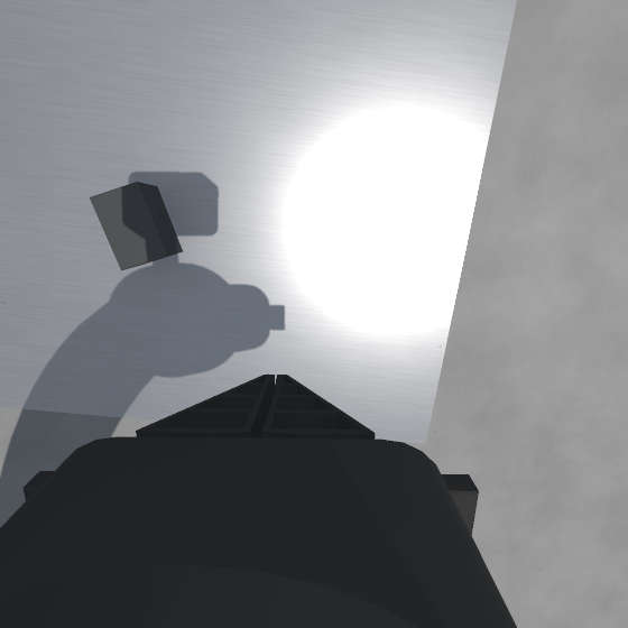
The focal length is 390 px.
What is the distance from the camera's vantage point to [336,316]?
25.6 cm

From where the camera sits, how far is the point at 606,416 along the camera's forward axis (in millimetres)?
283

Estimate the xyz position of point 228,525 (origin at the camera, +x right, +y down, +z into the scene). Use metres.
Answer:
(-0.012, 0.029, 0.052)

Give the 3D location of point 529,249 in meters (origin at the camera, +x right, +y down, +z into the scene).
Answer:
(0.141, -0.042, 0.252)

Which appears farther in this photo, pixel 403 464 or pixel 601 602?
pixel 601 602

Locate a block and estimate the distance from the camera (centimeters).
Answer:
[136, 224], 20.8 centimeters

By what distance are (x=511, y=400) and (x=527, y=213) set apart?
13.0cm

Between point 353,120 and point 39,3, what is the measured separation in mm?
181

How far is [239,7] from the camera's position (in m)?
0.213

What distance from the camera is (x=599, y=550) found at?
1.021 ft

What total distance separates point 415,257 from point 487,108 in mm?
95

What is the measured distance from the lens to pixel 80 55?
0.215 m

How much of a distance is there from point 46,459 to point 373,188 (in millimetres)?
293

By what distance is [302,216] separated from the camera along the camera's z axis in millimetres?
240

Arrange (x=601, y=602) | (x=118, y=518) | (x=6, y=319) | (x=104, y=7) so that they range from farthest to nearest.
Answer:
1. (x=601, y=602)
2. (x=6, y=319)
3. (x=104, y=7)
4. (x=118, y=518)

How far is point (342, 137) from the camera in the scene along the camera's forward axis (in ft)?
0.754

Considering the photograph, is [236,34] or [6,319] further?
[6,319]

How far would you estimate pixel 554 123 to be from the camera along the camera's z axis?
23.4cm
